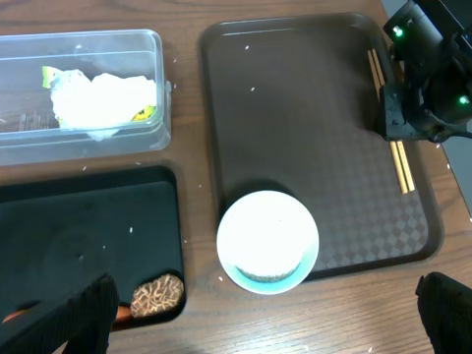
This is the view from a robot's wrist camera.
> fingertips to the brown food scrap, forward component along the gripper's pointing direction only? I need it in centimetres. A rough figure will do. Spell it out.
Twenty centimetres.
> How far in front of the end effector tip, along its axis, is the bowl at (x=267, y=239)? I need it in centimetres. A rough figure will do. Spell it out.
Twenty-six centimetres.
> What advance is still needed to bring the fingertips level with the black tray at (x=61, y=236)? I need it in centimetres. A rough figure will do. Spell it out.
Twenty-six centimetres.
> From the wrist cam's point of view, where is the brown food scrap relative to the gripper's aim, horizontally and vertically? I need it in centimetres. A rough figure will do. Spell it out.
Left by thirteen centimetres, then down by twenty-two centimetres.
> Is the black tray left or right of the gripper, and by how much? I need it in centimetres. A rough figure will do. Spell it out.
Left by twenty-seven centimetres.
